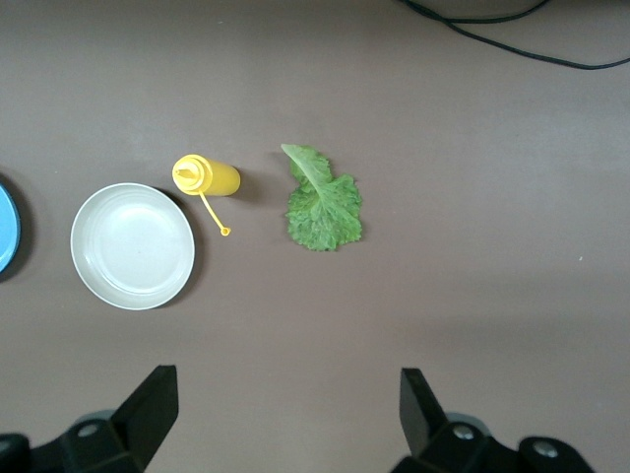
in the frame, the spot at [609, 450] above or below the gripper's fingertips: below
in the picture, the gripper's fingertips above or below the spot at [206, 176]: below
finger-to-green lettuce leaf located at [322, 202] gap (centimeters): 40.9
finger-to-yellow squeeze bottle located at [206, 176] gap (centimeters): 33.2
